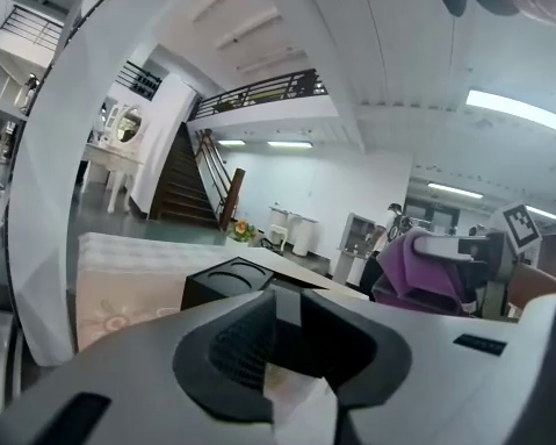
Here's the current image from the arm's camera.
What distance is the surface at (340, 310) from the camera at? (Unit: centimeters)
8.0 centimeters.
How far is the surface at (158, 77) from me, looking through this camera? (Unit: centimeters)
363.9 centimeters.
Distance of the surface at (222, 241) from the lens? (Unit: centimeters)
271.7 centimeters.
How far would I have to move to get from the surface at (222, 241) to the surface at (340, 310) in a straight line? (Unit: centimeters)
279.9 centimeters.
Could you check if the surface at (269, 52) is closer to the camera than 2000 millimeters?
No.
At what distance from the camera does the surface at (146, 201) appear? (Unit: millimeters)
2205 millimeters.
